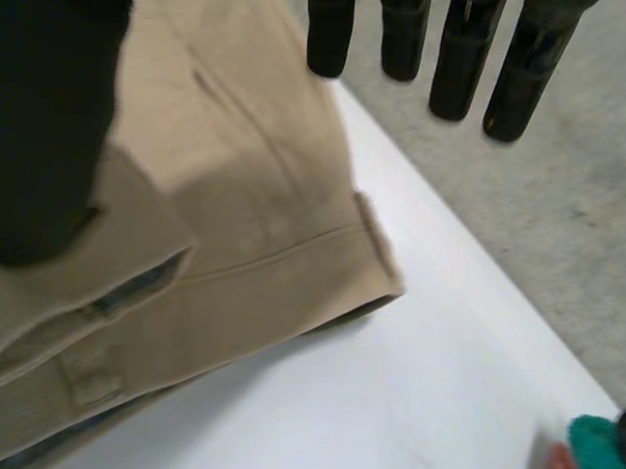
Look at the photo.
(1) So which is further, the spot at [372, 445] or the spot at [111, 429]? Format: JSON
Solution: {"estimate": "spot at [372, 445]"}
(2) What depth would a depth sensor at the camera report for the spot at [509, 375]? Measure in meters. Format: JSON
Solution: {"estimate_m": 0.390}
(3) Which of the spot at [312, 356] and the spot at [146, 415] is the camera farther from? Format: JSON
Solution: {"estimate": "spot at [312, 356]"}
(4) Not the pixel distance, the real one: how far is the spot at [509, 375] from the spot at [135, 439]? Measure in meters. Format: JSON
Solution: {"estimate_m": 0.324}
(5) Which is the closer of the two, the spot at [135, 439] or the spot at [347, 418]? Format: JSON
Solution: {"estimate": "spot at [135, 439]"}
(6) How far is the spot at [146, 415] away from the spot at [372, 445]? Measure in meters. Format: JSON
Solution: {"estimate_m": 0.116}
(7) How long would a straight line from the spot at [312, 356] to the spot at [347, 418] be? Measure in meters. Format: JSON
Solution: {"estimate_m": 0.034}
